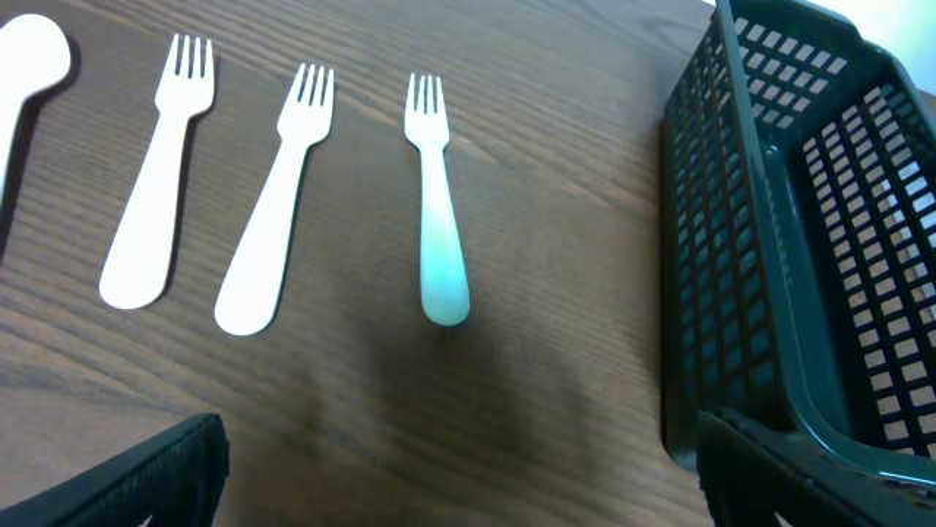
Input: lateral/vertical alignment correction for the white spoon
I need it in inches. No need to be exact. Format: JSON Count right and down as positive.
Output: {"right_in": -9, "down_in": -3}
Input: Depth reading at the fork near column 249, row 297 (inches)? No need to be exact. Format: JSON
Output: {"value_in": 8}
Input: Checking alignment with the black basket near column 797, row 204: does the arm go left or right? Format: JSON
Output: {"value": "right"}
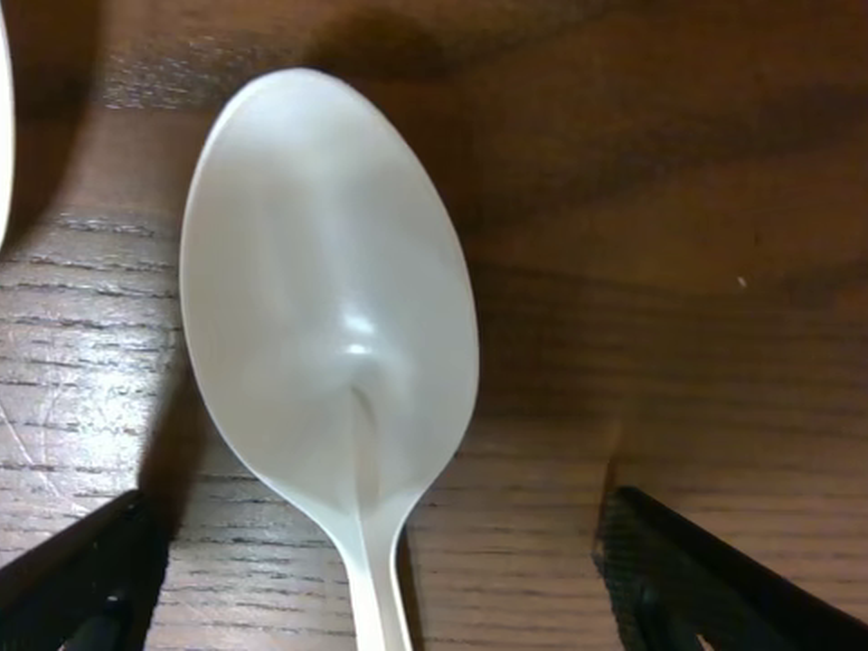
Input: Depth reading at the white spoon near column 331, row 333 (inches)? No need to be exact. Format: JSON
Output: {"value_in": 3}
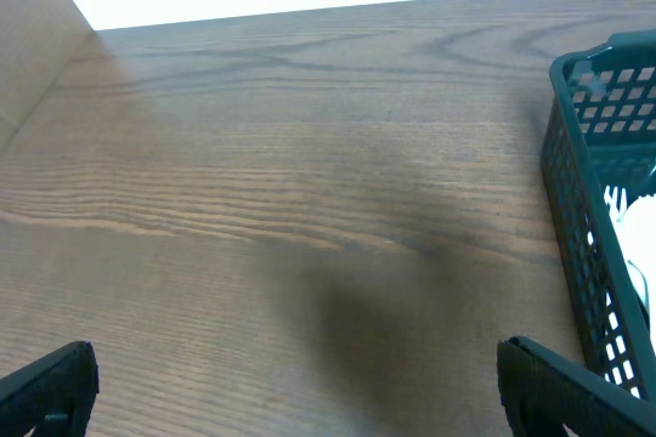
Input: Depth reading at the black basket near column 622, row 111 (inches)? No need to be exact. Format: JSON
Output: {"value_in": 12}
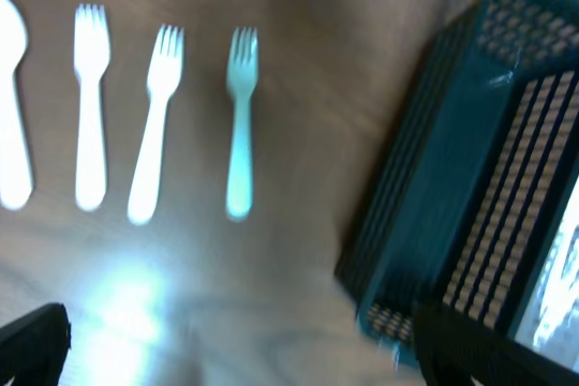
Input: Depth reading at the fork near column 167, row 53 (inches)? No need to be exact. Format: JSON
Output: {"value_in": 12}
